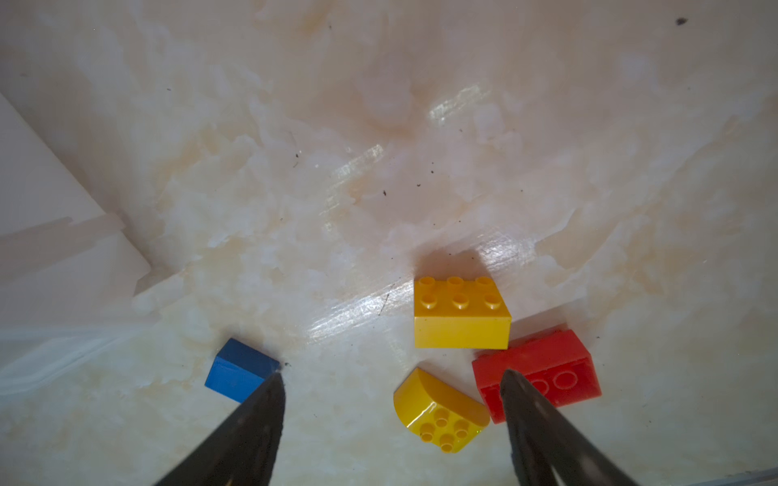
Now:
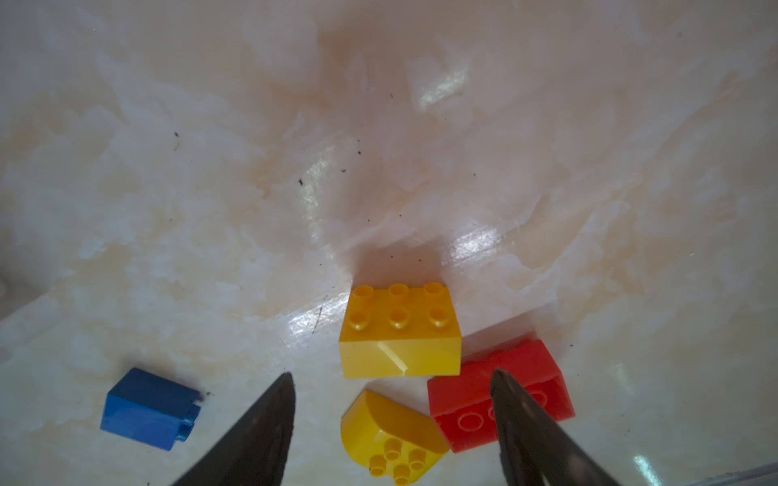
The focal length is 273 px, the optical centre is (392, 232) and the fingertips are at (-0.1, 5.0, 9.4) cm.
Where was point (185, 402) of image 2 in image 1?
[268, 370]
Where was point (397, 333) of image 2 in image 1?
[460, 312]
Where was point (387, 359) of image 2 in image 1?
[451, 332]
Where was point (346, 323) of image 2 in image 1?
[418, 303]
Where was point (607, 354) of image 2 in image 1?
[630, 346]
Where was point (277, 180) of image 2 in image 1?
[367, 191]
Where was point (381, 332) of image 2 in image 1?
[447, 311]
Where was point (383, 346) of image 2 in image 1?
[448, 321]
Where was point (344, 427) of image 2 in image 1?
[396, 400]
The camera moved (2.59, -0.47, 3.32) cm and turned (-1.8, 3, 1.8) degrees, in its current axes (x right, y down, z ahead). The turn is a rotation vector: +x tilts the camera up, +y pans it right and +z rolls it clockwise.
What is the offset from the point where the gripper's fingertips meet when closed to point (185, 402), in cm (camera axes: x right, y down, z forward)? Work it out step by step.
In image 1: (268, 370)
Lens distortion: small
With the camera's turn undone = (268, 370) rotated by (1.8, -3, -1.8) degrees = (257, 367)
Parallax in x = 257 - 185 = 72 px
Pixels from centre = 257 - 392 = -135 px
Depth = (focal length · move right - pixels from centre · move ahead) / parallax = (273 · 2.59 - (-135) · 3.32) / 72 = (707.07 - (-448.2)) / 72 = 1155.27 / 72 = 16.0 cm
Right of the camera ≈ -12.2 cm
Down from the camera ≈ 9.3 cm
From the fingertips = (right, down, depth) - fingertips = (-12.2, 9.3, 16.0) - (-0.1, 5.0, 9.4) = (-12.1, 4.3, 6.6) cm
Between the fingers? no
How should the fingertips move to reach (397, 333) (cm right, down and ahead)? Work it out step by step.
In image 1: (460, 312)
Lens distortion: small
With the camera's turn undone = (460, 312) rotated by (1.8, -3, -1.8) degrees = (447, 300)
Parallax in x = 447 - 397 = 50 px
Pixels from centre = 447 - 392 = 55 px
Depth = (focal length · move right - pixels from centre · move ahead) / parallax = (273 · 2.59 - 55 · 3.32) / 50 = (707.07 - 182.6) / 50 = 524.47 / 50 = 10.5 cm
Right of the camera ≈ 0.2 cm
Down from the camera ≈ 3.6 cm
From the fingertips = (right, down, depth) - fingertips = (0.2, 3.6, 10.5) - (-0.1, 5.0, 9.4) = (0.3, -1.4, 1.1) cm
Between the fingers? no
